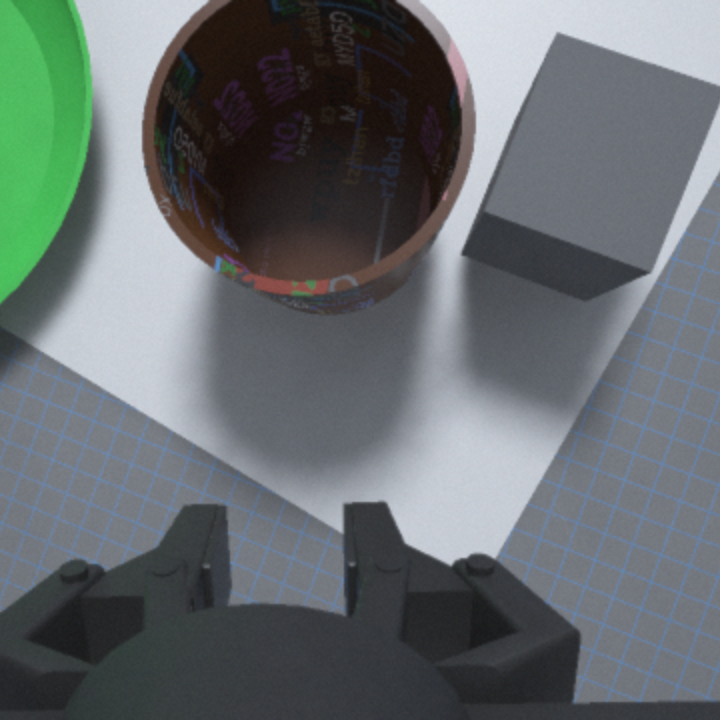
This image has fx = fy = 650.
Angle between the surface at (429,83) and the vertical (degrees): 2°
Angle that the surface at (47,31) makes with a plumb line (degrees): 58°
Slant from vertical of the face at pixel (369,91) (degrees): 3°
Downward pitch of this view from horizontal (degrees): 87°
